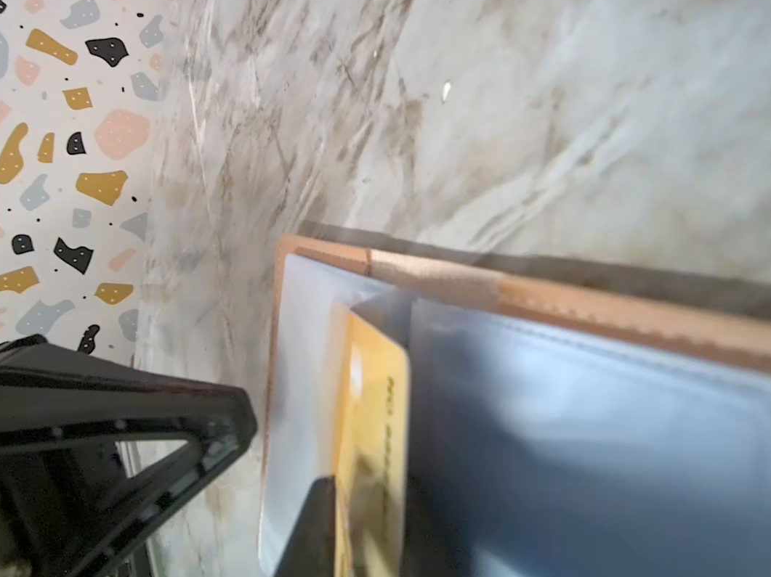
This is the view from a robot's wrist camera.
Q: Follow the gripper's pointing line: does it get within 0.039 m of the card located at [372, 418]? Answer in JSON.
A: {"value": true}
